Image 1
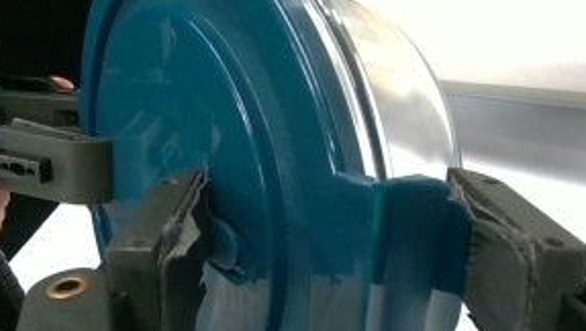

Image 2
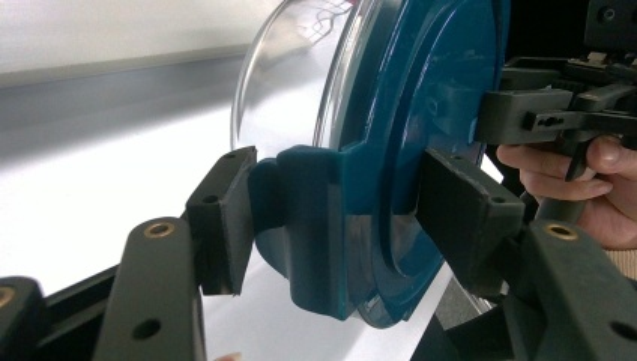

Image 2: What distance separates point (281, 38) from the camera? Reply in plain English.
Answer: Seen from the camera, point (281, 38) lies at a depth of 130 millimeters.
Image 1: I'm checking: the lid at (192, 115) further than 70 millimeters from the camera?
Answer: yes
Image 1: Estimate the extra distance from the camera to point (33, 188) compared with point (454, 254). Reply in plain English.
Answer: Relative to point (454, 254), point (33, 188) is further back by 71 millimeters.
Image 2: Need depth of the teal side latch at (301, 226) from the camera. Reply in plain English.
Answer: In camera coordinates, the teal side latch at (301, 226) has a depth of 91 millimeters.
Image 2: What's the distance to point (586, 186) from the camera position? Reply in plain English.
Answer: Point (586, 186) lies at roughly 208 millimeters from the camera.
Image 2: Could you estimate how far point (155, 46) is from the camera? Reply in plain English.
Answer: The distance from the camera to point (155, 46) is 236 millimeters.
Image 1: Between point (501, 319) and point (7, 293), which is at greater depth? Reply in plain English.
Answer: Out of point (501, 319) and point (7, 293), the one further from the camera is point (7, 293).
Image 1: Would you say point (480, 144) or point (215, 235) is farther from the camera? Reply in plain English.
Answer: Of point (480, 144) and point (215, 235), the one farther from the camera is point (480, 144).
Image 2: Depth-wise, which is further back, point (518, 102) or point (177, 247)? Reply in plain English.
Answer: Between point (518, 102) and point (177, 247), the object deeper in the scene is point (518, 102).
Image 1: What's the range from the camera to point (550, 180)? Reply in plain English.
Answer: The range from the camera to point (550, 180) is 224 millimeters.
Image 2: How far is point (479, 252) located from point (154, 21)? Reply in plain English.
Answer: The distance from point (479, 252) to point (154, 21) is 270 millimeters.
